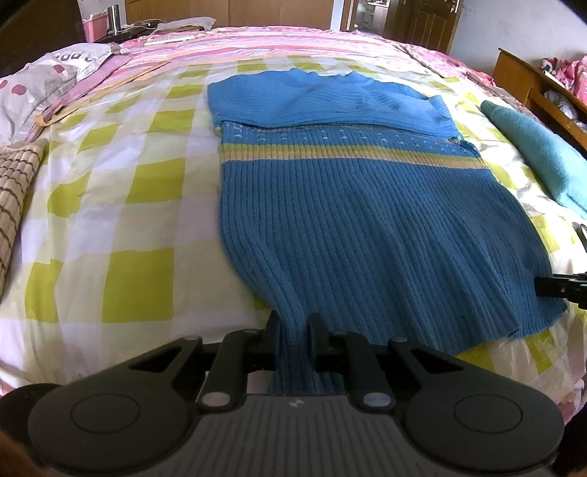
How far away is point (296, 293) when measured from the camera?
6.57 inches

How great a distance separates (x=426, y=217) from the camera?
210 millimetres

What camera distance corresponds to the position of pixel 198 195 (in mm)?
212

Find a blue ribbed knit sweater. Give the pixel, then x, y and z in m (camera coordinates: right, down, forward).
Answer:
(367,206), at (0.058, -0.040, 0.211)

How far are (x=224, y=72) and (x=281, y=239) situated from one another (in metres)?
0.401

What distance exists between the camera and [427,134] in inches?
11.76

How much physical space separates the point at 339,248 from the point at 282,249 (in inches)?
1.55

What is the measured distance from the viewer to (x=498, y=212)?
9.12 inches

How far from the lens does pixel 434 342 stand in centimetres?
14.8

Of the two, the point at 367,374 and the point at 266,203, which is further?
the point at 266,203

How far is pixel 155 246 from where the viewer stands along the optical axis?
0.595ft

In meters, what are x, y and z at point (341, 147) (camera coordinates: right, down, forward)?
(0.046, -0.109, 0.255)

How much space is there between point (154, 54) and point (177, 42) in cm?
17.7

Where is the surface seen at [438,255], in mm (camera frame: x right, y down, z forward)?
(109, -1, 188)

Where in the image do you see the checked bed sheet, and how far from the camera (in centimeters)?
[110,228], 18.7 centimeters

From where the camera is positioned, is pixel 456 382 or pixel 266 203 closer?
pixel 456 382

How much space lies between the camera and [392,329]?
0.156 m

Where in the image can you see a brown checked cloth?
(15, 191)

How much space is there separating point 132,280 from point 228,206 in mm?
90

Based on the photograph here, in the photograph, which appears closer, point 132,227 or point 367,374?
point 367,374
